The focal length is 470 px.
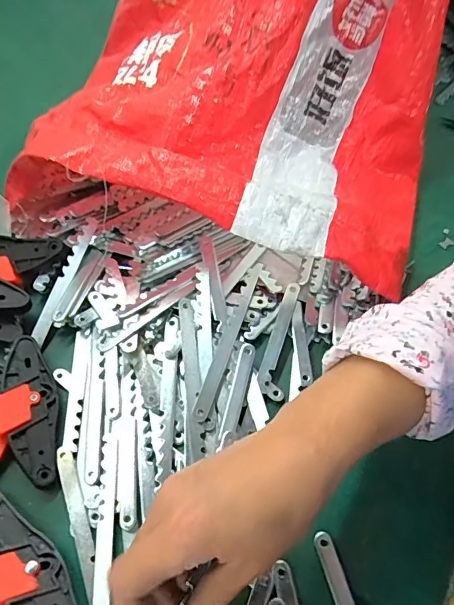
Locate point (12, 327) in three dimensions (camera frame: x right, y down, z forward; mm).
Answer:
(-186, 23, 409)

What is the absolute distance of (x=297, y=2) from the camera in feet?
1.40

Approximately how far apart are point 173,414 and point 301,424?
149mm

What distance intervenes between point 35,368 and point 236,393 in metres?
0.17

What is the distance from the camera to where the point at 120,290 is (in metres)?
0.42

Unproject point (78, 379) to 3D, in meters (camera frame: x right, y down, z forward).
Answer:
(-0.127, 0.066, 0.398)

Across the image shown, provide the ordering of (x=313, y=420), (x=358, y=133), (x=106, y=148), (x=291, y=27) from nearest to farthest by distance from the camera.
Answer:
(x=313, y=420), (x=106, y=148), (x=291, y=27), (x=358, y=133)

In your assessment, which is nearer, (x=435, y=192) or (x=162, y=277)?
(x=162, y=277)

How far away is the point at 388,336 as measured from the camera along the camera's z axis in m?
0.28

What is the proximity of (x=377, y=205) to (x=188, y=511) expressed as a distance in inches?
13.56

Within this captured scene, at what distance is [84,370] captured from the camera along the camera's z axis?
0.40 m

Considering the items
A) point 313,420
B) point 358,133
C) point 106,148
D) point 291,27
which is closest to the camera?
point 313,420

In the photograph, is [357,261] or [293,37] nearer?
[357,261]

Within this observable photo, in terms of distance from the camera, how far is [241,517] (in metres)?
0.22

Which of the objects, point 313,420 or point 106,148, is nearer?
point 313,420

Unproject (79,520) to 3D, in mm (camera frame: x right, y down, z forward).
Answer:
(-109, 162, 337)

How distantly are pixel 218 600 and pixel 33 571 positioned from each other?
153 mm

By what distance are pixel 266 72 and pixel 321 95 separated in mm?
61

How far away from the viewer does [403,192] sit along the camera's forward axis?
49.2 cm

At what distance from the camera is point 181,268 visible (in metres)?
0.44

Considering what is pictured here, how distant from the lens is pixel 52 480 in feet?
1.15

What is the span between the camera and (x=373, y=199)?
1.511 feet

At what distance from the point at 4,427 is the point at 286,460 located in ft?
0.77
